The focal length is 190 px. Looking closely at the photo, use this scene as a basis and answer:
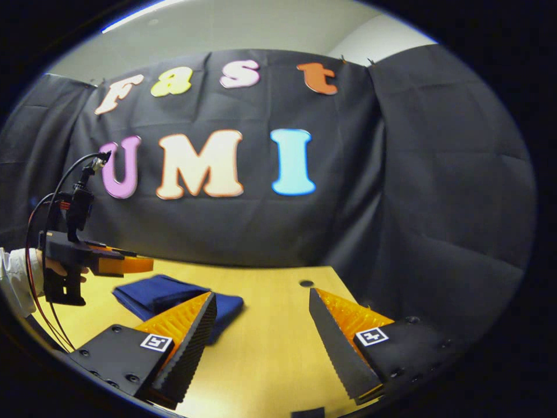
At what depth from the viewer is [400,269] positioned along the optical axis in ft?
2.183

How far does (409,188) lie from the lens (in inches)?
24.77

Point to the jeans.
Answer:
(167, 293)

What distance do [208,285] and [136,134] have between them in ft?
2.783

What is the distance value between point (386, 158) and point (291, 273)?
728 millimetres

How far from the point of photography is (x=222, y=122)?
2.236ft

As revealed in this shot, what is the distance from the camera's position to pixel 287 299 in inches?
20.47

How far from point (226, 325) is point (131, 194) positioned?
0.750 metres

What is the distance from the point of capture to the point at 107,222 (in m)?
0.673

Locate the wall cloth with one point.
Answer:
[441,191]

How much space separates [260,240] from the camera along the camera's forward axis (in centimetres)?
75.3

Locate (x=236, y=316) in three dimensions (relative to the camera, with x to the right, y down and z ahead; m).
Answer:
(-0.109, 0.336, 0.422)

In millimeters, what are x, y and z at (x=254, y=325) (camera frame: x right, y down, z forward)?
(-54, 342, 389)

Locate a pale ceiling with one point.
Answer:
(237, 26)

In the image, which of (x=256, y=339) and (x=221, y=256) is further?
(x=221, y=256)

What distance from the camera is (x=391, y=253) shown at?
2.402 feet

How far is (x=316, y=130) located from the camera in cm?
71.4

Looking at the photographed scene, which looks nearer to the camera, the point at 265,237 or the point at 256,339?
the point at 256,339

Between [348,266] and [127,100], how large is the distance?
154.8 cm
